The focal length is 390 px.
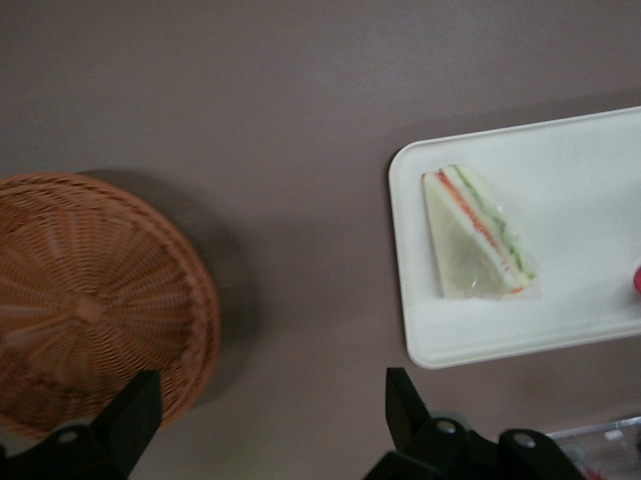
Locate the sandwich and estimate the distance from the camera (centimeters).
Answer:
(476, 232), 43.0 centimeters

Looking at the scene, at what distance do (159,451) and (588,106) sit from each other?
2.083 feet

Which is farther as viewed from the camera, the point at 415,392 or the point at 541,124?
the point at 541,124

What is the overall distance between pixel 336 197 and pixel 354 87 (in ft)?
0.37

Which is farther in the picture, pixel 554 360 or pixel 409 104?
pixel 554 360

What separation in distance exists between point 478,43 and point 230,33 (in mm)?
243

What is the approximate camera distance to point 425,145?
0.40m

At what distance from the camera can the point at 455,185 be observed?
0.41m

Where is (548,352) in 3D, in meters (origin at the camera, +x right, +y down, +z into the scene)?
(0.278, 0.133, 0.477)

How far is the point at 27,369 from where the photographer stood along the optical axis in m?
0.43

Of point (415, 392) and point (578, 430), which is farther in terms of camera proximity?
point (578, 430)

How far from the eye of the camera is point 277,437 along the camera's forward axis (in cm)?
48.8

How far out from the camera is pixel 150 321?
0.43 meters

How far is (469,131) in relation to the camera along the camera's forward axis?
405mm

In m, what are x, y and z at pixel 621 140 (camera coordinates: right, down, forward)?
(0.319, -0.112, 0.414)

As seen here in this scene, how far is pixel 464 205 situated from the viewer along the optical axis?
0.42m

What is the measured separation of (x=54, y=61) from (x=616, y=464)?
2.669 feet

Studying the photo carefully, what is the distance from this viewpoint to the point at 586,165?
41.8cm
